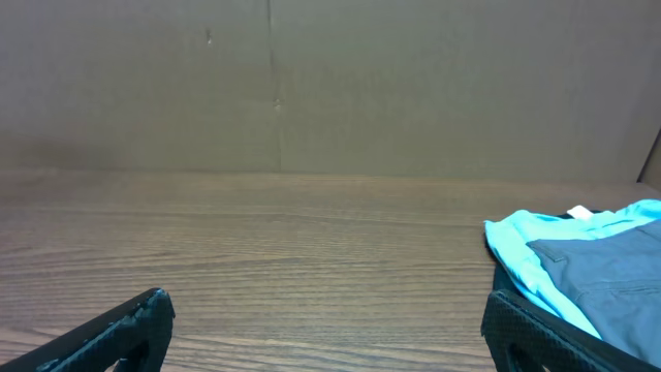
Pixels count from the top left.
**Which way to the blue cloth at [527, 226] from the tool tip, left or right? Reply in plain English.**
The blue cloth is positioned to the gripper's right.

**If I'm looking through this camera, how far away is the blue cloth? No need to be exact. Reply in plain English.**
Measured from the camera, the blue cloth is 444 mm away.

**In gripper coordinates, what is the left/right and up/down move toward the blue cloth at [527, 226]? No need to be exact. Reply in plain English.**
The sideways and vertical offset from the gripper's axis to the blue cloth at [527, 226] is 264 mm to the right and 164 mm down.

